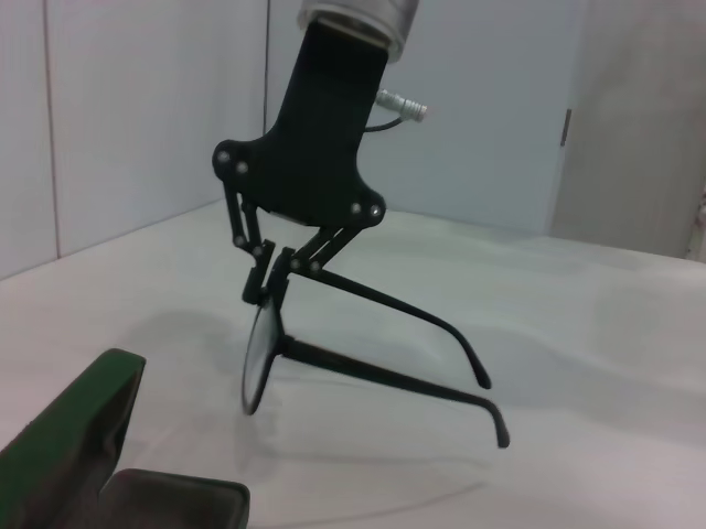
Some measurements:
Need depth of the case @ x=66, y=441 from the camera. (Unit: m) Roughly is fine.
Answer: 0.23 m
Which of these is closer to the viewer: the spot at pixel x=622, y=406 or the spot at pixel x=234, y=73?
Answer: the spot at pixel x=622, y=406
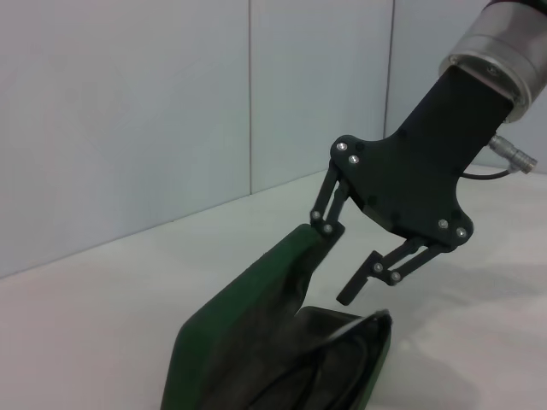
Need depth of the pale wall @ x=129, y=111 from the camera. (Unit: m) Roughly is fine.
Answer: 0.50 m
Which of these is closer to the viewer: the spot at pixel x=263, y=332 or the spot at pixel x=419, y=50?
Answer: the spot at pixel x=263, y=332
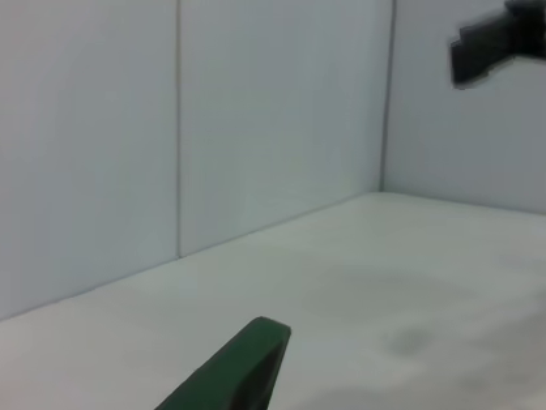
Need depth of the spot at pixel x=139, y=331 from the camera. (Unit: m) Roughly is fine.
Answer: 0.52 m
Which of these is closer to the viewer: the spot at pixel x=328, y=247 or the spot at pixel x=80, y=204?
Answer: the spot at pixel x=80, y=204
